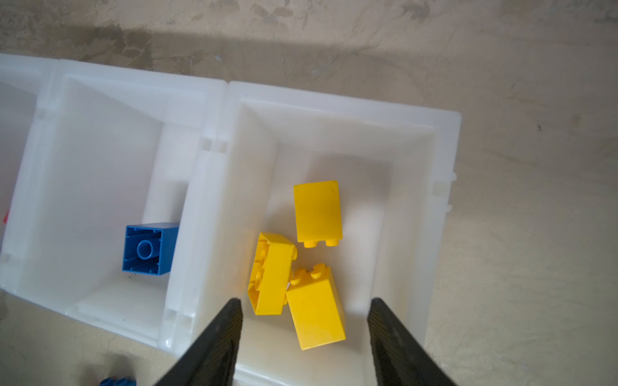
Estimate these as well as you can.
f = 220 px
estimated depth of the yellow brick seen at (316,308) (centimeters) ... 15
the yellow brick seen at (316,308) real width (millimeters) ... 35
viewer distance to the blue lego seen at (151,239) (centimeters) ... 17
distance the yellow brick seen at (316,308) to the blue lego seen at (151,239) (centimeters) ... 13
